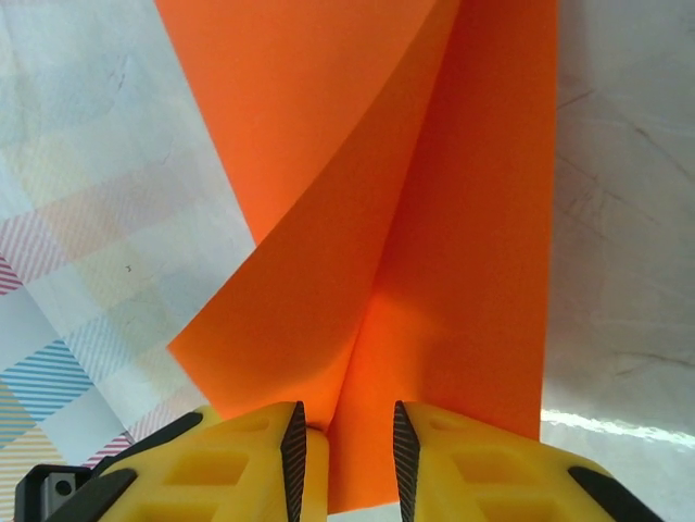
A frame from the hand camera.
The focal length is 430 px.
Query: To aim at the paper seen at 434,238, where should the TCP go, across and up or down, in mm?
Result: 16 right, 41 up
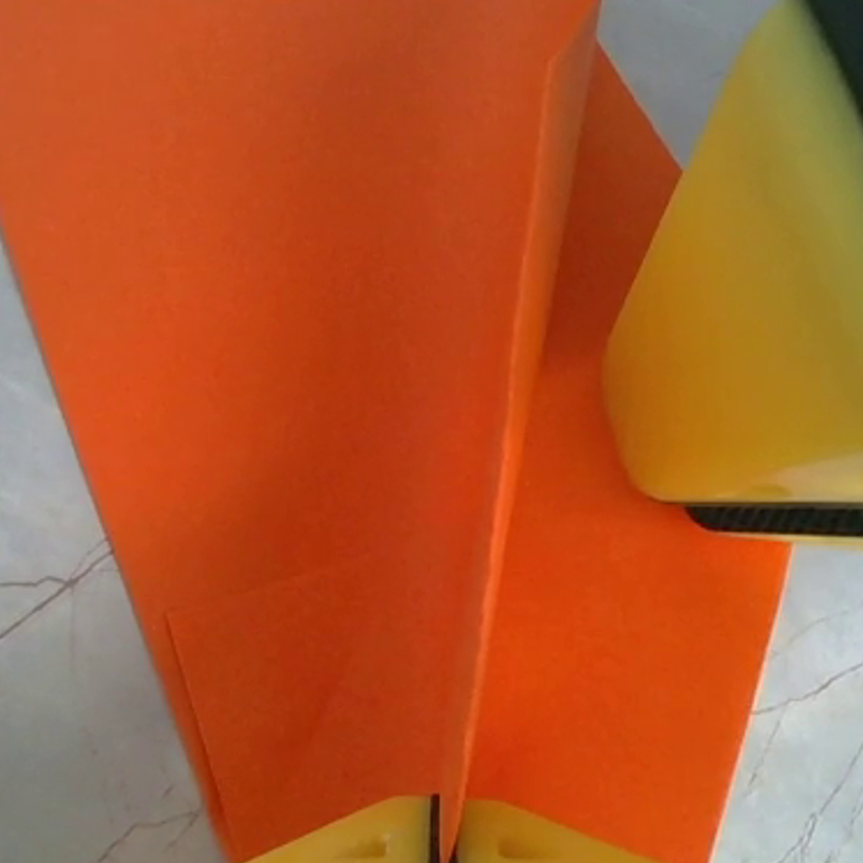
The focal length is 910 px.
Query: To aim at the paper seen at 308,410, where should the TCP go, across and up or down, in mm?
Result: 17 left, 33 up
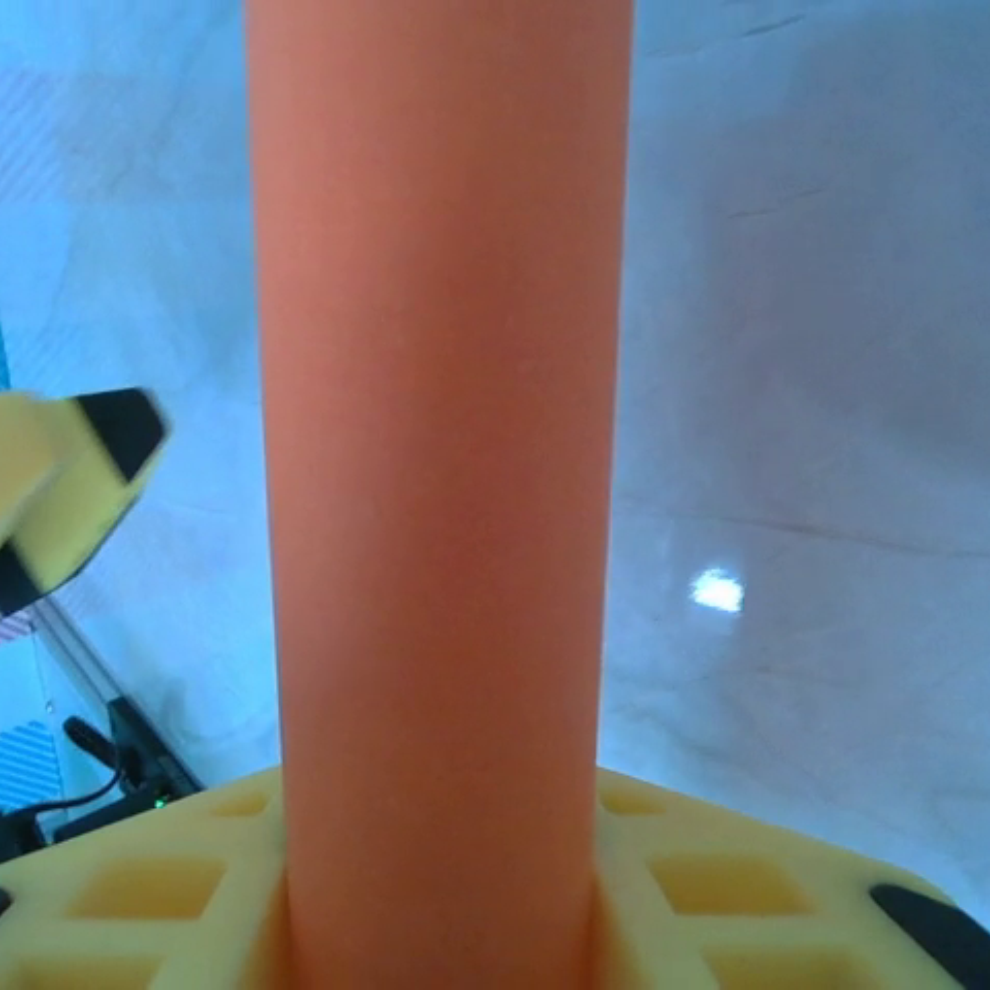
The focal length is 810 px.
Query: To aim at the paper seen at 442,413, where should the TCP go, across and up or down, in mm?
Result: 0 right, 52 up
